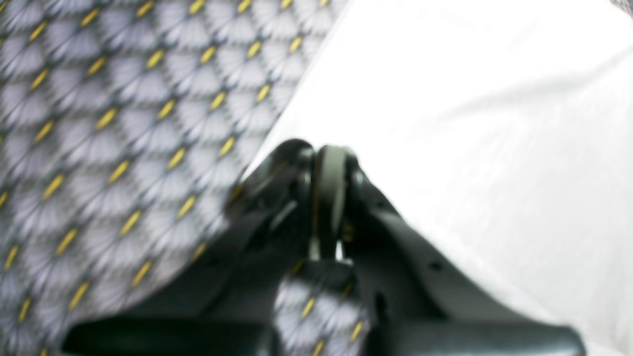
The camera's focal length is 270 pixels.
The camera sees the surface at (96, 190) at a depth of 143mm.
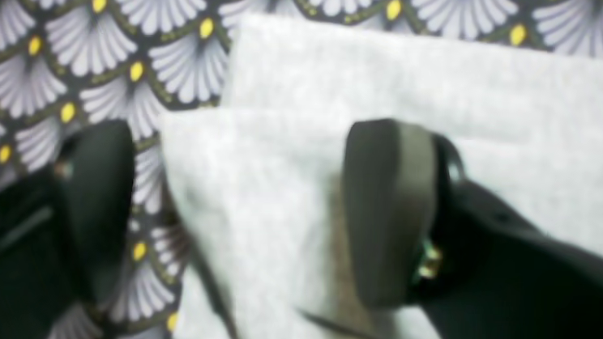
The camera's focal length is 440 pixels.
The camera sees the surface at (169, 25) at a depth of 146mm.
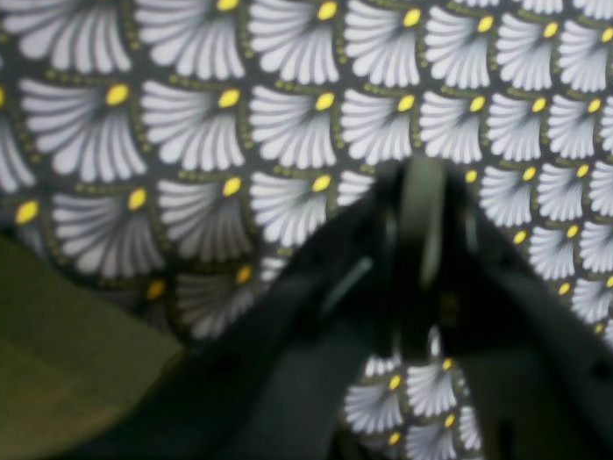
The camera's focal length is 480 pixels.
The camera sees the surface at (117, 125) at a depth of 142mm.
